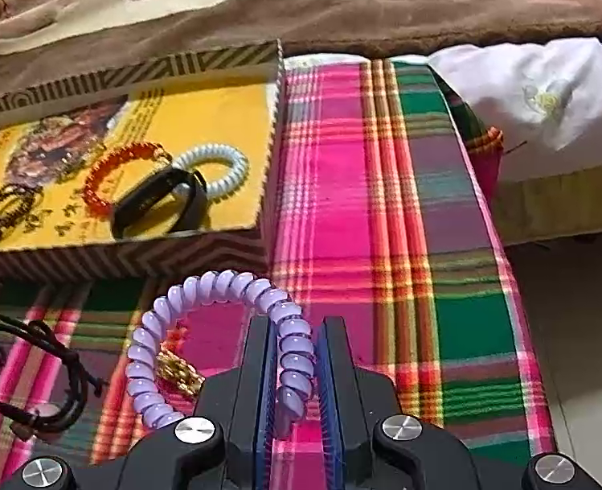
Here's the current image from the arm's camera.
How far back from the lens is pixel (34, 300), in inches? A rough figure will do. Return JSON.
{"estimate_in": 11}
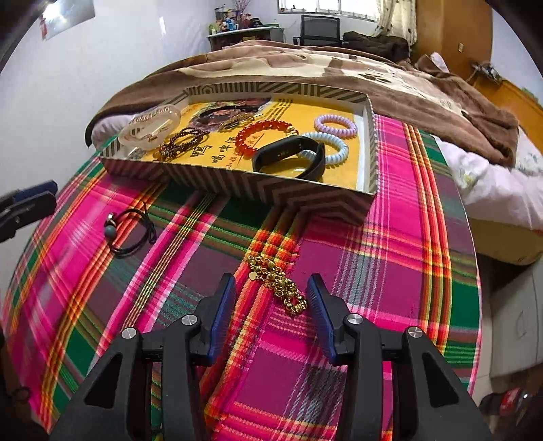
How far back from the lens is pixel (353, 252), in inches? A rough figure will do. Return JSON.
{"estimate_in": 5}
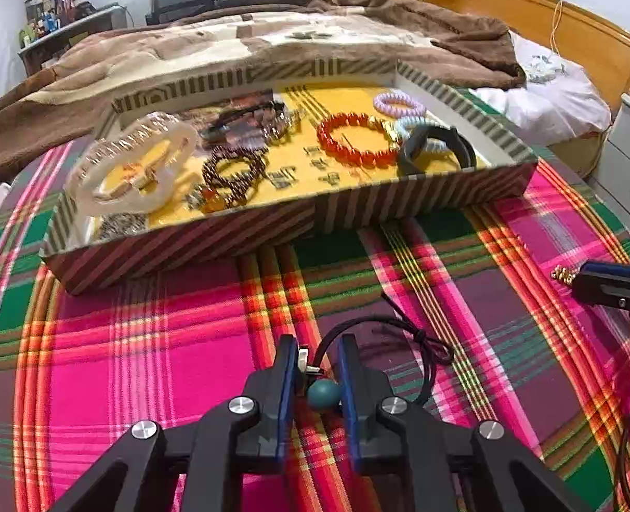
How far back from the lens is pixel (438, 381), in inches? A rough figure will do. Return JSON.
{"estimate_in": 5}
